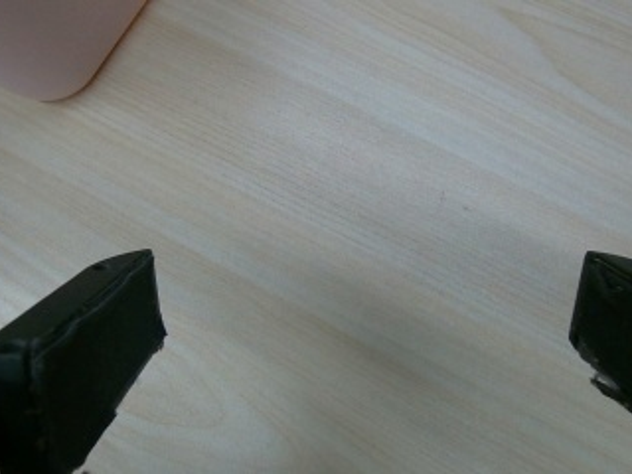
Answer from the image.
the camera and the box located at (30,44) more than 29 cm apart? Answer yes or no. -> no
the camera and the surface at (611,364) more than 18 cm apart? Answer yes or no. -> no
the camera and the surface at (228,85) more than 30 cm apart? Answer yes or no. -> no
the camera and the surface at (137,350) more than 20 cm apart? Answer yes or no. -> no
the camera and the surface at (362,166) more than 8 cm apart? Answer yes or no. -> yes
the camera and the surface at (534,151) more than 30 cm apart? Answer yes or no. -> no
